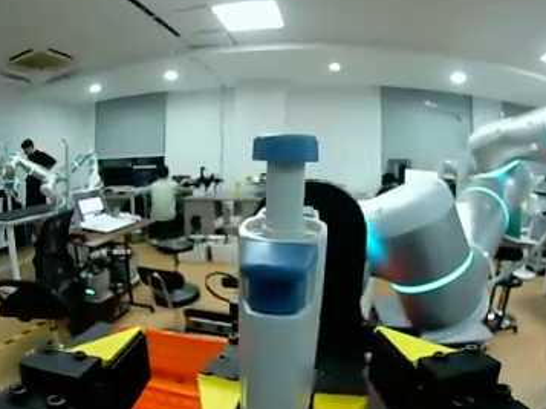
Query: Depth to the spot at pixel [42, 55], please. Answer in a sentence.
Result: Seen from the camera, the spot at pixel [42, 55] lies at a depth of 2.90 m.
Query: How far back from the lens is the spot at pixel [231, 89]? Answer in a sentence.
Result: The spot at pixel [231, 89] lies at roughly 5.32 m from the camera.
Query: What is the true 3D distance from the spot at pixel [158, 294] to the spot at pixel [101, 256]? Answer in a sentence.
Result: A straight line from the spot at pixel [158, 294] to the spot at pixel [101, 256] would be 1.34 m long.
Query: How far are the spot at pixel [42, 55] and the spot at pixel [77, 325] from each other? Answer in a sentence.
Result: The distance of the spot at pixel [42, 55] from the spot at pixel [77, 325] is about 3.19 m.
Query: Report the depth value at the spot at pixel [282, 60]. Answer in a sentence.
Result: In camera coordinates, the spot at pixel [282, 60] has a depth of 3.95 m.
